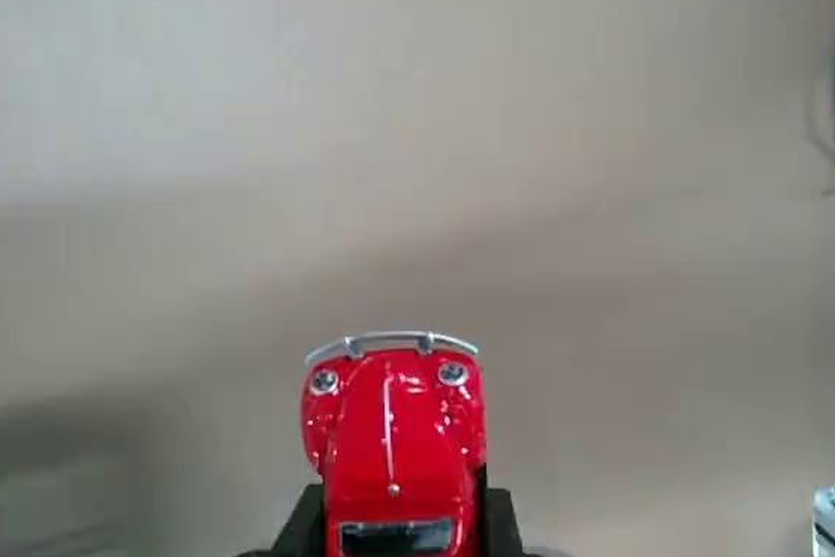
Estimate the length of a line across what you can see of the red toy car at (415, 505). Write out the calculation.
Actual span ≈ 3.5 cm
Opposite edges: (325, 505), (478, 505)
Span in the image = 478 − 325 = 153 px
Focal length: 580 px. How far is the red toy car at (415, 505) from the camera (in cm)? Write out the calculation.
Depth = focal length × actual span ÷ span in the image = 580 × 3.5 ÷ 153 = 13.3 cm
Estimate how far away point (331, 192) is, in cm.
39.4
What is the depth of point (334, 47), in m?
0.367
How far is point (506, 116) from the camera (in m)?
0.390
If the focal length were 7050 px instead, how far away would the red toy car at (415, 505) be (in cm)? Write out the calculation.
Depth = focal length × actual span ÷ span in the image = 7050 × 3.5 ÷ 153 = 161.3 cm
